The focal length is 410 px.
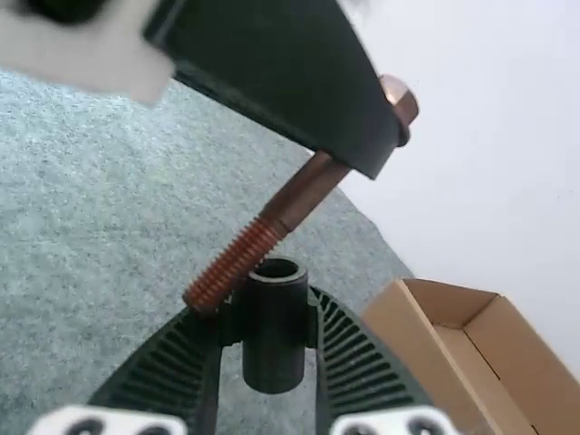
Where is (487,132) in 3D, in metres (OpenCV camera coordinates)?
(0.220, -0.099, 0.479)

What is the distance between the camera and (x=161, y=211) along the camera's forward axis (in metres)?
0.36

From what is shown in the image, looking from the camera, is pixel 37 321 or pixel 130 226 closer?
pixel 37 321

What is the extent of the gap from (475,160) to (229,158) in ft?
0.97

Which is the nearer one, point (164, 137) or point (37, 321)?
point (37, 321)

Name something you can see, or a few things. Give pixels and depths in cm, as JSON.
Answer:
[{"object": "copper-coloured bolt", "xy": [273, 222], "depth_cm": 8.9}, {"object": "cardboard box", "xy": [453, 327], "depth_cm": 47.3}, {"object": "black sleeve", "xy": [274, 321], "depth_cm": 11.7}]

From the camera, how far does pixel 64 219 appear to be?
0.30 meters

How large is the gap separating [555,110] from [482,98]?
79 mm

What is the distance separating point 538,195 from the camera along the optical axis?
442 millimetres

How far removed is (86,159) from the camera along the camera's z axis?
1.188 feet

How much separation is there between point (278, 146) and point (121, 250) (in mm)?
348

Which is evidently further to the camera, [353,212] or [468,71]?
[353,212]

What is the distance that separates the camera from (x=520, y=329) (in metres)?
0.43

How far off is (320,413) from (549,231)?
43.7 centimetres

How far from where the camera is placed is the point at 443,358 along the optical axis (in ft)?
1.00

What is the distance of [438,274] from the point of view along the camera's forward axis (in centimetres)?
51.7

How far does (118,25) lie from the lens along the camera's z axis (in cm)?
4.8

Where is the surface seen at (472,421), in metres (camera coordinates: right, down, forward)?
(0.118, 0.139, 0.278)
